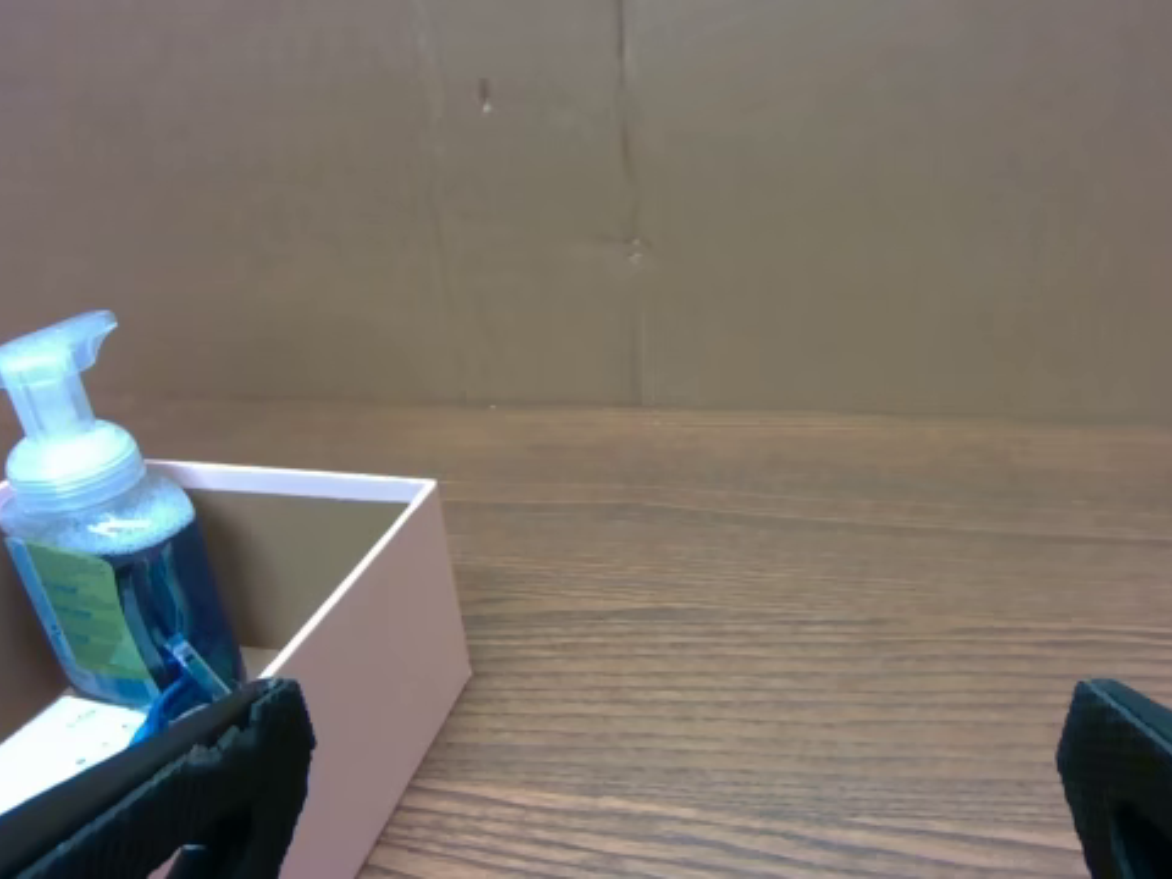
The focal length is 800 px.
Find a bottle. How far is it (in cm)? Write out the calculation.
Location: (94, 550)
Opposite edges: (15, 563), (183, 491)
Size in pixels = sqrt((183 - 15)**2 + (563 - 491)**2) = 183 px
True size ~ 6.9 cm
Distance from the camera = focal length * true size / size in pixels = 800 * 6.9 / 183 = 30.2 cm
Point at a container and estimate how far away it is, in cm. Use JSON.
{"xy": [379, 658], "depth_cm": 28.3}
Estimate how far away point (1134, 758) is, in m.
0.080
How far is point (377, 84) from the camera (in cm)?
56.0
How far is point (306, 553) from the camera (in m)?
0.352
